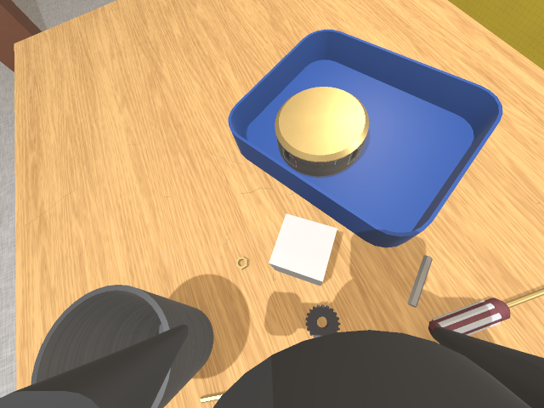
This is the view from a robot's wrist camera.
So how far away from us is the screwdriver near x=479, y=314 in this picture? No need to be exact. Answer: roughly 17 centimeters
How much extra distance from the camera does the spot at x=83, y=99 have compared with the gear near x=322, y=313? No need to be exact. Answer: roughly 15 centimeters
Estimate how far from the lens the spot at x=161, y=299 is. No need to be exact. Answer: roughly 15 centimeters
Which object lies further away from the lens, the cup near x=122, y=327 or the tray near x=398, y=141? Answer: the tray
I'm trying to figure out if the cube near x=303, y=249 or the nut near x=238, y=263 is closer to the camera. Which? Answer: the cube
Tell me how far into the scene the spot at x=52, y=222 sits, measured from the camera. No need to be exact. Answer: roughly 27 centimeters
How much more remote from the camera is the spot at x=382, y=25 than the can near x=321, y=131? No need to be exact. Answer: roughly 9 centimeters
